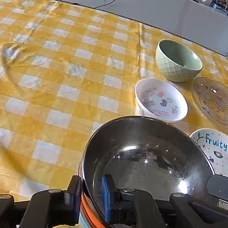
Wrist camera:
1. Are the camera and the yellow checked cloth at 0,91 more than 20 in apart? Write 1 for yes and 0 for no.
0
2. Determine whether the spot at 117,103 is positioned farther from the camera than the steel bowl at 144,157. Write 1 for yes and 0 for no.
1
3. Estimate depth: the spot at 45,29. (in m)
The camera is 0.454 m from the spot at 45,29.
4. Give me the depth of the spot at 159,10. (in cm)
Depth: 152.3 cm.
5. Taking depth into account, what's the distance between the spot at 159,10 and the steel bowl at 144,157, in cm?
It comes to 155.9 cm.
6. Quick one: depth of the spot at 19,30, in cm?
42.9 cm from the camera.
